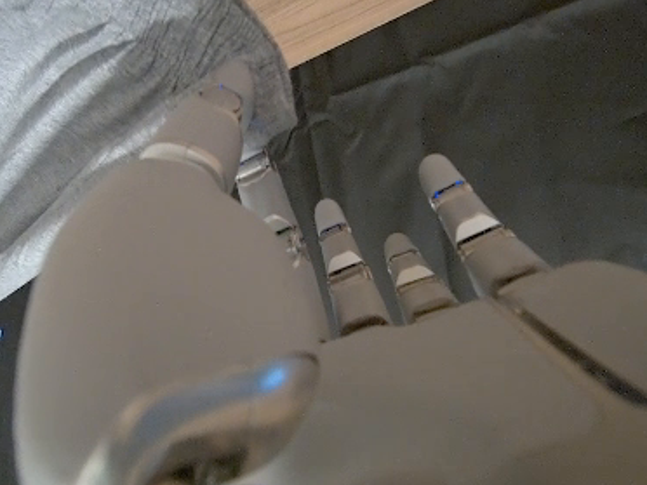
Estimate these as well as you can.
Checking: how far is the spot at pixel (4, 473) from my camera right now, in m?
Roughly 0.623 meters
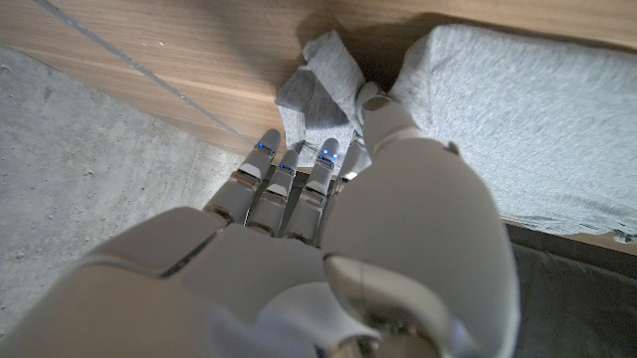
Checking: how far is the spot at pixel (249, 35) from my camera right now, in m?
Roughly 0.143 meters
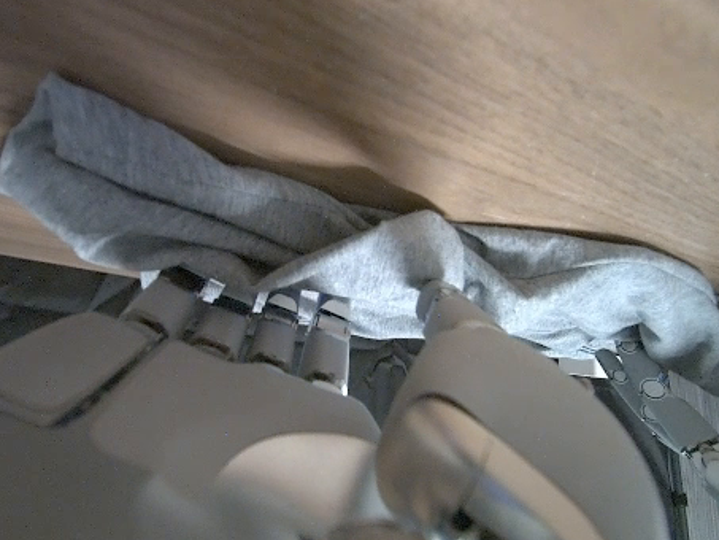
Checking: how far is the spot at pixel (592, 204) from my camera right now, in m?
Roughly 0.162 meters
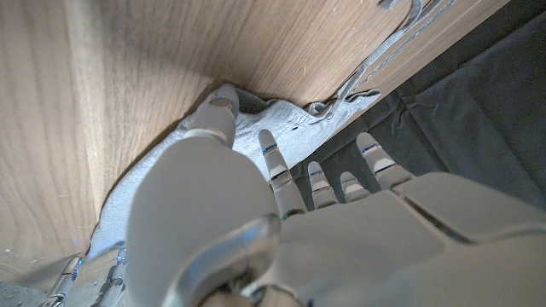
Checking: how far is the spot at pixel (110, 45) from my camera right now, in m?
Roughly 0.094 meters
